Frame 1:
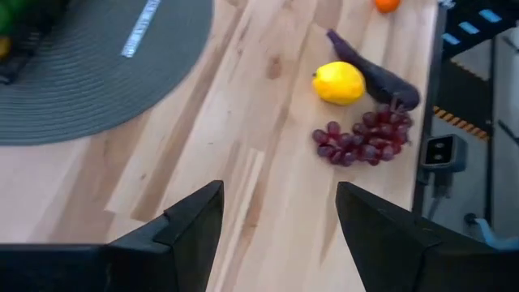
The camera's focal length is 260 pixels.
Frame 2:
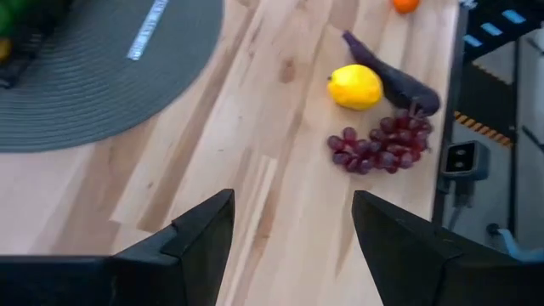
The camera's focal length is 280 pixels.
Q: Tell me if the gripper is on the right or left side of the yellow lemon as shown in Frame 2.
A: Left.
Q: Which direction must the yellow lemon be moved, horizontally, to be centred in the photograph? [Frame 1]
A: Left.
